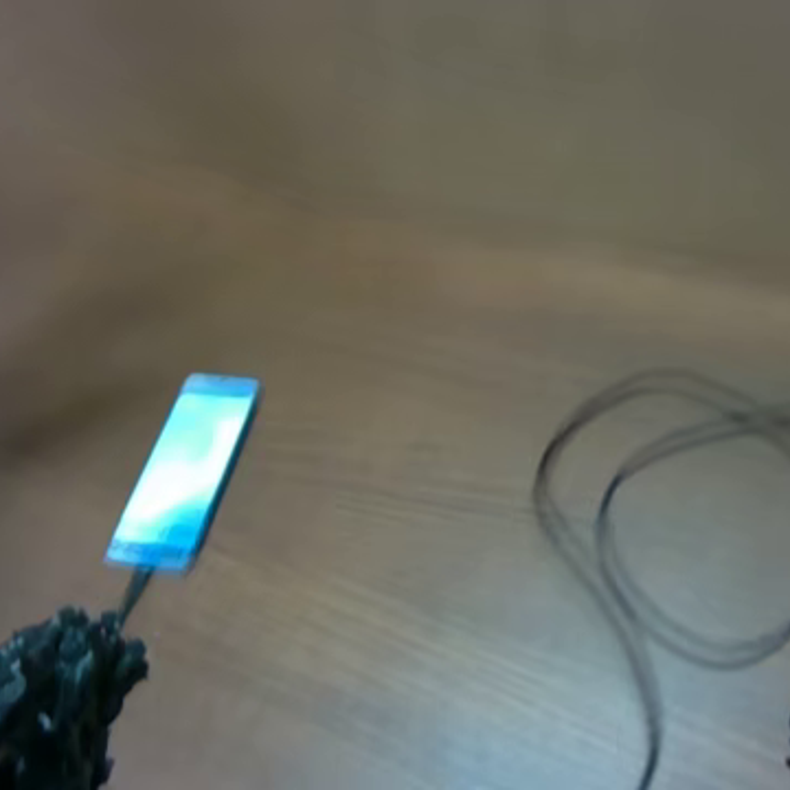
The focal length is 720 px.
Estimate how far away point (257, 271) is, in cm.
72.7
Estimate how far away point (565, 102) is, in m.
0.571
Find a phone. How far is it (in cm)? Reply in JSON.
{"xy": [181, 483], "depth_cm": 58.8}
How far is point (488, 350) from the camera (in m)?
0.635
